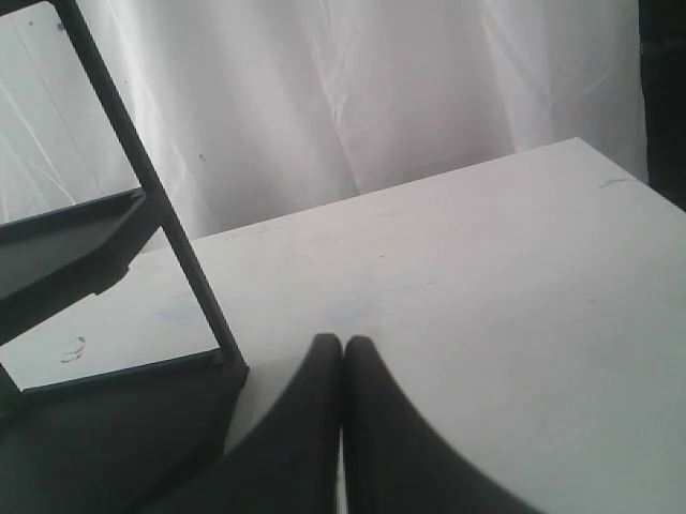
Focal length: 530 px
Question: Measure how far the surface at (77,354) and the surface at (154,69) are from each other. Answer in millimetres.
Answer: 346 mm

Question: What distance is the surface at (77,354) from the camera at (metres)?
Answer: 0.559 m

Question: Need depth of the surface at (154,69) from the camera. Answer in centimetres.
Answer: 65.3 cm

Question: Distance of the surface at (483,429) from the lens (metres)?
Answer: 0.339 m

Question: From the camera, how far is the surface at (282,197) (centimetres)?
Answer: 74.3 cm

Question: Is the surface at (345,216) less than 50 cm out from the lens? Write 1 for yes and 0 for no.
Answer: 0

